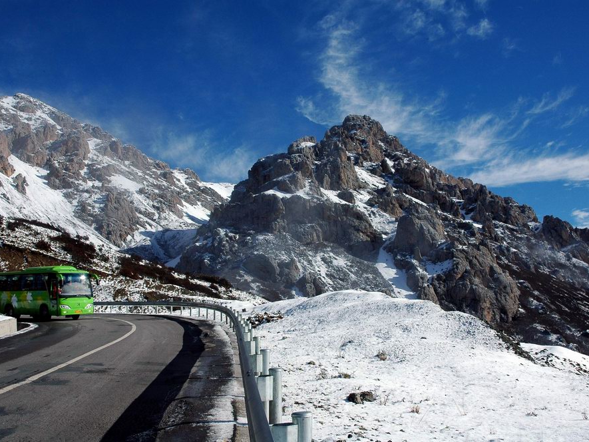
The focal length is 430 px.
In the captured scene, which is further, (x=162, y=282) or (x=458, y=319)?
(x=162, y=282)

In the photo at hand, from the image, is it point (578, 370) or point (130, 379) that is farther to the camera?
point (578, 370)

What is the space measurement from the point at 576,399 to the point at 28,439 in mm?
10121

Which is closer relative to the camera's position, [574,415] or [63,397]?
[63,397]

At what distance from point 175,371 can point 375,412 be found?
4253mm

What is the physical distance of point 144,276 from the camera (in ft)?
165

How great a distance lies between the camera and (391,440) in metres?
5.78

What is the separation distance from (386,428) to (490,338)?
10009mm

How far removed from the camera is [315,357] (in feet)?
40.2

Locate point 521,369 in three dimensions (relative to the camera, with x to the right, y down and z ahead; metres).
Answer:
(6.20, 4.05, 11.81)

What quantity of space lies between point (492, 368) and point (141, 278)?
42858 mm

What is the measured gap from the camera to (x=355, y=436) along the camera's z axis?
575 cm

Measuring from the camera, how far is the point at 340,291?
81.8ft

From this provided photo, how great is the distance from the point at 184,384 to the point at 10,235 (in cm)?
4743

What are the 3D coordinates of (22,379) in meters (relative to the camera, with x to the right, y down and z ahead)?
(-4.75, 2.77, 7.61)

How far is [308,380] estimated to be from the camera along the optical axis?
30.4ft

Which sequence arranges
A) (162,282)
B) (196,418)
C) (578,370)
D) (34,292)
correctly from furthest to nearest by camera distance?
(162,282) > (34,292) > (578,370) > (196,418)

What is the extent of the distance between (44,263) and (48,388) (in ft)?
129

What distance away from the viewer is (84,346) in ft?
39.9

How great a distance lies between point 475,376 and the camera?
1048 centimetres

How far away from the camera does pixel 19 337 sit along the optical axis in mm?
14421

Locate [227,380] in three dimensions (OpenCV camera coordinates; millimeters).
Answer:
(-1281, 3074, 8377)

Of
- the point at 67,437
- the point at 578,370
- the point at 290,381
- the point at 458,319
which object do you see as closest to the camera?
the point at 67,437
